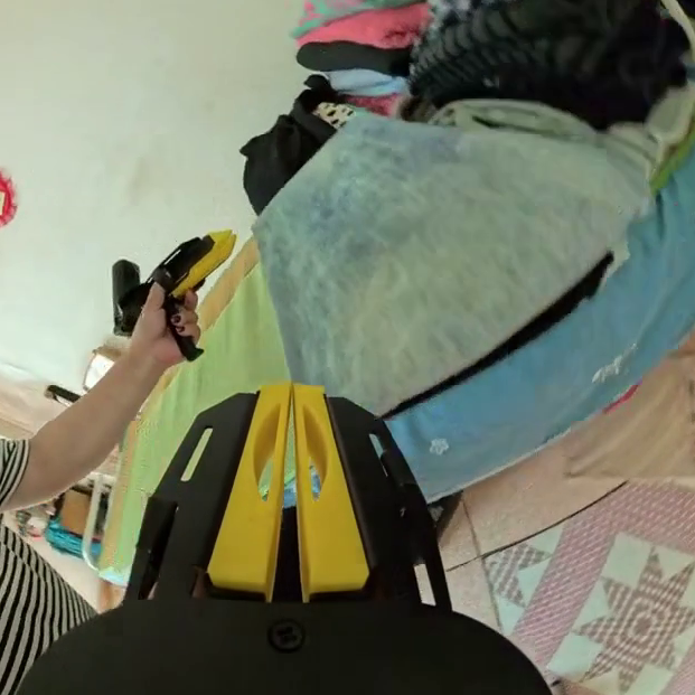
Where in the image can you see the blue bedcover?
(642, 296)

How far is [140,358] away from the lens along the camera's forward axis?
0.355m

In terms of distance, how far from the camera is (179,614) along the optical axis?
3.6 cm

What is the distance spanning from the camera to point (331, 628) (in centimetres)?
4.0

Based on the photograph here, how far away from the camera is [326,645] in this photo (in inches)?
1.45

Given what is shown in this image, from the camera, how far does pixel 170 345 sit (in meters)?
0.373

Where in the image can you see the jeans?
(441, 240)
